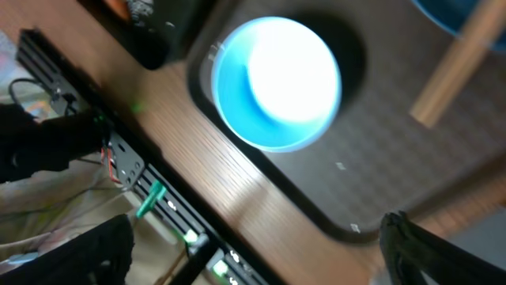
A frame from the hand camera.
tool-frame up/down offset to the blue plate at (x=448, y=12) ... 8.0cm up
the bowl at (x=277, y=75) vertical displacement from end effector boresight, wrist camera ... 2.1cm up
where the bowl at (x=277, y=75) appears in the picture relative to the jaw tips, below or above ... above
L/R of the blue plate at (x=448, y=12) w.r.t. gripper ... right
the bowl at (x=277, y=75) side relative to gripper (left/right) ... right
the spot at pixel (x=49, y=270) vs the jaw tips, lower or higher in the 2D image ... lower
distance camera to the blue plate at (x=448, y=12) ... 20.0cm
